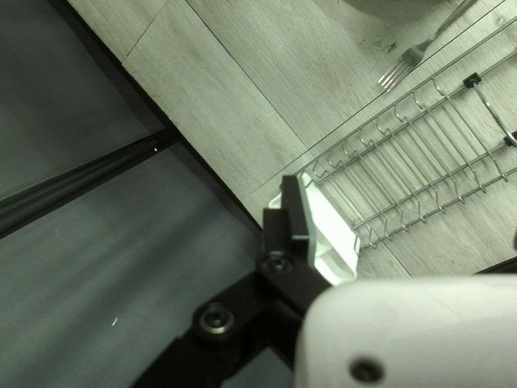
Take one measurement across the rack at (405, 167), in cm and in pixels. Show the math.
Actual span ≈ 16.5 cm
Edge pixels: (423, 80), (494, 182)
Span in pixels = √((494 - 423)² + (182 - 80)²) = 124 px
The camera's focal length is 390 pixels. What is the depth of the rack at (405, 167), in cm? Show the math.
Depth = focal length × actual span / span in pixels = 390 × 16.5 / 124 = 51.9 cm
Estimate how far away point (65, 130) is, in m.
0.59
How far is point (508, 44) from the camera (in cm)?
45.1
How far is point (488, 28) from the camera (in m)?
0.45
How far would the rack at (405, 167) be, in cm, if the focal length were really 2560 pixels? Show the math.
Depth = focal length × actual span / span in pixels = 2560 × 16.5 / 124 = 340.6 cm
